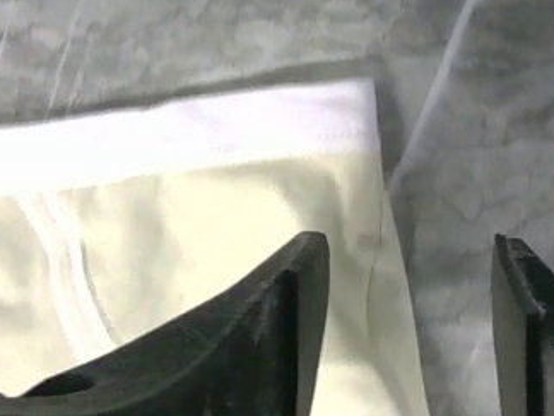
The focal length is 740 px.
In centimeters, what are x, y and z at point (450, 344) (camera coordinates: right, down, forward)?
(4.1, 3.2, 17.3)

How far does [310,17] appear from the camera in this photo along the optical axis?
6.35 inches

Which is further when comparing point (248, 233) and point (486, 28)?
point (248, 233)

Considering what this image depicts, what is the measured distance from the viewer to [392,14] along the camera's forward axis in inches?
6.15

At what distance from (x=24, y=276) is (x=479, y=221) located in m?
0.110

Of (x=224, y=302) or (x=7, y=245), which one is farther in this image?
(x=7, y=245)

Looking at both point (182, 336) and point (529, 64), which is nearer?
point (182, 336)

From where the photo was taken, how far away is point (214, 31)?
168 millimetres

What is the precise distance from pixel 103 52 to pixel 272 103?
0.040m

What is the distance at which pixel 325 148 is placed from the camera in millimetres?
168

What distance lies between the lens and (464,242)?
165 mm

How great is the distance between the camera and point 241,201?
17.7cm

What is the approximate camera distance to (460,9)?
0.498ft

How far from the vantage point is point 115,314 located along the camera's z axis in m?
0.193

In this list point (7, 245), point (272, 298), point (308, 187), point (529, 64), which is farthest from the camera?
point (7, 245)

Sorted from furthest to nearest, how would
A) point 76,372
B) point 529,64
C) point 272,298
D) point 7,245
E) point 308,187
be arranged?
point 7,245
point 308,187
point 529,64
point 272,298
point 76,372

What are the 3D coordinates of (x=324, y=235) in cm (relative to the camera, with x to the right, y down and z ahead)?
(1.1, 0.6, 16.2)

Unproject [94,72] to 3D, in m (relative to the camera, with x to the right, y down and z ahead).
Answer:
(-0.040, -0.031, 0.178)

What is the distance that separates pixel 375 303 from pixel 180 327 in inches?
3.04

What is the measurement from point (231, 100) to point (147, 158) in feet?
0.080

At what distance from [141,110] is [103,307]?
0.163ft

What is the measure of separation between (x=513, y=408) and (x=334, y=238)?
73 mm

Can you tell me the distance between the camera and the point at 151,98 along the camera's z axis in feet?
0.577
